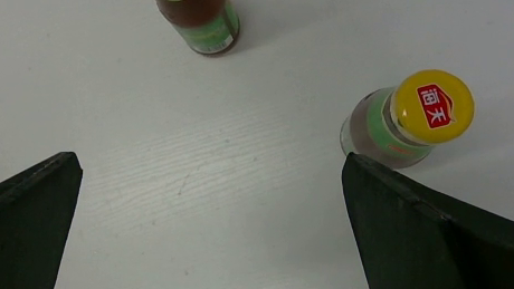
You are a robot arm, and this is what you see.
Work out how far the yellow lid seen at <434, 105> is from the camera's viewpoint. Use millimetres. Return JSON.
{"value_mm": 190}

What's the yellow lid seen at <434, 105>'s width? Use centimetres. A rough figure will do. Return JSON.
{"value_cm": 3}

